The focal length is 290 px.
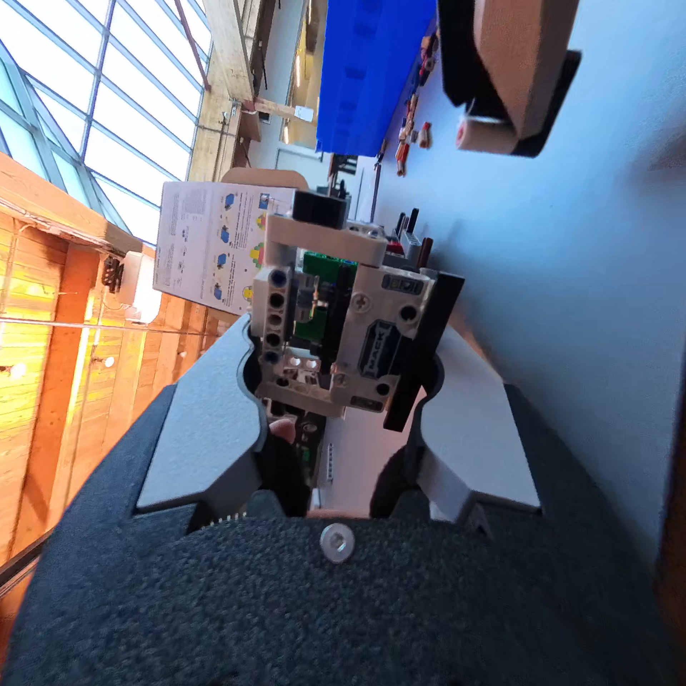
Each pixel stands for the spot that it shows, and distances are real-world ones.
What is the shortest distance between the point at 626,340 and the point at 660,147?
4.6 centimetres

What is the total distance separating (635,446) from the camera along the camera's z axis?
63mm

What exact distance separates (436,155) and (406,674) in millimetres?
258

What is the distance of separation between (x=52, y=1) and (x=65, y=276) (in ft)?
14.04

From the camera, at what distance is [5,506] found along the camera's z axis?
291.1 centimetres

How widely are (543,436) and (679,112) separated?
8.1cm

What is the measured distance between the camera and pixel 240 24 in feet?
16.27

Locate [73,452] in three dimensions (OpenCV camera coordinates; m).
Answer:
(-3.476, 1.409, 3.716)

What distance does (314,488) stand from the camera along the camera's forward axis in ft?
1.67

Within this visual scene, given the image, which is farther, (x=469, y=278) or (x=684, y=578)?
(x=469, y=278)

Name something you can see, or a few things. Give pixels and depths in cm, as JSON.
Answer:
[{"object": "white cab", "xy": [345, 326], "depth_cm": 10.1}]

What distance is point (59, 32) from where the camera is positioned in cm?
411.4

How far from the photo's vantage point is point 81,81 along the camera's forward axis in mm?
4403

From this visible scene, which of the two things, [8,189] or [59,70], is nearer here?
[8,189]

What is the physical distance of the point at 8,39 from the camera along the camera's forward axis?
12.247 ft

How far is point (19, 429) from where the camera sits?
9.593 feet

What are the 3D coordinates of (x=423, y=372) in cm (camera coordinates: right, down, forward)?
(2.9, 1.1, 10.2)

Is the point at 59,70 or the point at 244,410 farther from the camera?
the point at 59,70
